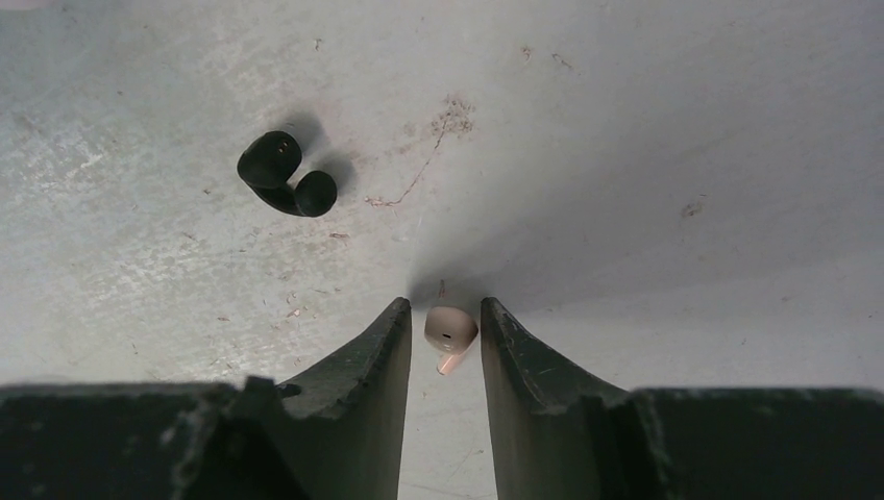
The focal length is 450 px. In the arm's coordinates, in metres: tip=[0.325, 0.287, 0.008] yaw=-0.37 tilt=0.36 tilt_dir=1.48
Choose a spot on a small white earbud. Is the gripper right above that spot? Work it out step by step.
Small white earbud: pixel (449, 330)
Where the gripper would land: (443, 304)
Offset right in the image ≈ 0.003 m
Offset up in the image ≈ -0.007 m
Image right, in the arm's axes = (cos(yaw), sin(yaw)) = (cos(-0.37), sin(-0.37)) = (0.932, -0.362)
Image up, in the arm's axes = (-sin(yaw), cos(yaw)) = (0.362, 0.932)
Move = offset right * image right + offset up * image up = 0.003 * (0.932, -0.362) + (-0.007) * (0.362, 0.932) = (0.000, -0.008) m
New position = tip + move = (0.325, 0.287) + (0.000, -0.008) = (0.325, 0.279) m
Distance to move = sqrt(0.000^2 + (-0.008)^2) = 0.008 m
Lined up (within 0.02 m)? 0.008 < 0.02, so yes
